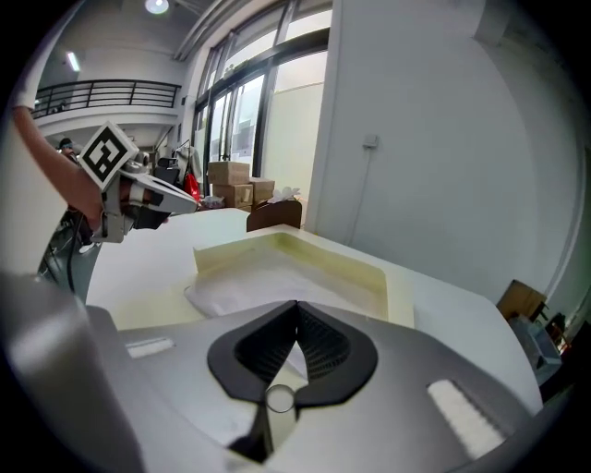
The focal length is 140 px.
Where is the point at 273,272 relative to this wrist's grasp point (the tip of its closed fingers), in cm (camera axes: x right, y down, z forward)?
(-3.9, 2.4, 15.8)

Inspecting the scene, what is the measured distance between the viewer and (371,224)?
0.834 meters

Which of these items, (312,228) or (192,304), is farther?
(312,228)

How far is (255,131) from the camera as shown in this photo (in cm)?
147.0

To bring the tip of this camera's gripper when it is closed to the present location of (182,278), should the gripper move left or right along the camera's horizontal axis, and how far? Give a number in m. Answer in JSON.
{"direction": "left", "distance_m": 0.206}

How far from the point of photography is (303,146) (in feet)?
4.063

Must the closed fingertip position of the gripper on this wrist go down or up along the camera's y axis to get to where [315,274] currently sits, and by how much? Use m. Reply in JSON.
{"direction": "down", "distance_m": 0.030}

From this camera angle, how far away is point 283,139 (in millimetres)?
1346

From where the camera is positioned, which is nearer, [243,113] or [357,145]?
[357,145]

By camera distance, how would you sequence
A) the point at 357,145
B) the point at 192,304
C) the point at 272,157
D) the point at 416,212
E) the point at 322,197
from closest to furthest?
the point at 192,304
the point at 416,212
the point at 357,145
the point at 322,197
the point at 272,157

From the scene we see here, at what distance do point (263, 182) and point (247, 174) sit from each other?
170mm

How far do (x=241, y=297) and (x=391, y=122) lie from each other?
1067 mm

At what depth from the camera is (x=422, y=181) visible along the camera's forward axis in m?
0.601

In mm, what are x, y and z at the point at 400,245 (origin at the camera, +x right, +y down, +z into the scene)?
(646, 72, 757)

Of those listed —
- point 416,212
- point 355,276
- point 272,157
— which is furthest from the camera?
point 272,157

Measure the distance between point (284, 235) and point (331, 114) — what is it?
3.140 ft

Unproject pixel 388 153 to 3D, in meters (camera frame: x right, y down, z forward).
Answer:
(0.534, -0.470, 0.666)

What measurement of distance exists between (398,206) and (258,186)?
3.477 feet

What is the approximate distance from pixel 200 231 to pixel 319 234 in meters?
0.826

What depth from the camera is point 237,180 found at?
970 mm

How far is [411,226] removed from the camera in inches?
27.42

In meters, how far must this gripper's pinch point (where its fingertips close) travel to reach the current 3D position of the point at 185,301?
0.183

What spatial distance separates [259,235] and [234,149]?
217.1cm

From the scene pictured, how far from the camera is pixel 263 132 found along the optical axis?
1426 mm

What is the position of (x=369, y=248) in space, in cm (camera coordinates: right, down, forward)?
(48.8, 9.6, 87.4)

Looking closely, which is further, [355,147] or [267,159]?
[267,159]

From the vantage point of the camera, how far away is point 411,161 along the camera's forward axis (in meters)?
0.606
